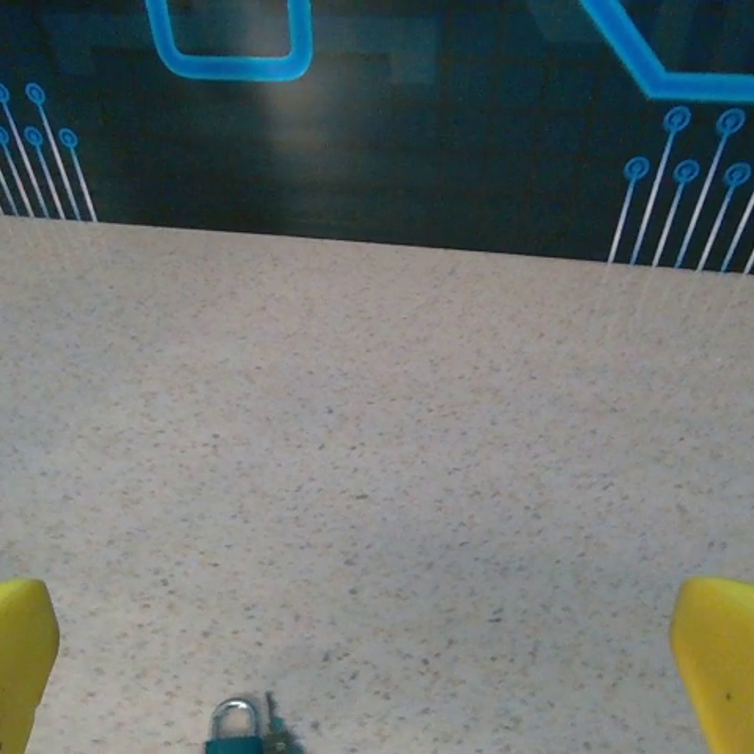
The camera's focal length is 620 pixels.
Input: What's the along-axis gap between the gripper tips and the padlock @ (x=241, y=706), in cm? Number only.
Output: 11.9
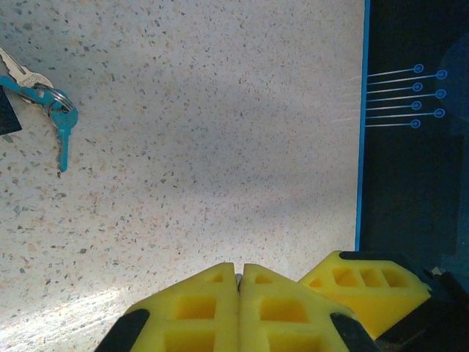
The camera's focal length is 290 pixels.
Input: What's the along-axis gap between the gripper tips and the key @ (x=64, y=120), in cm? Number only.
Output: 8.4
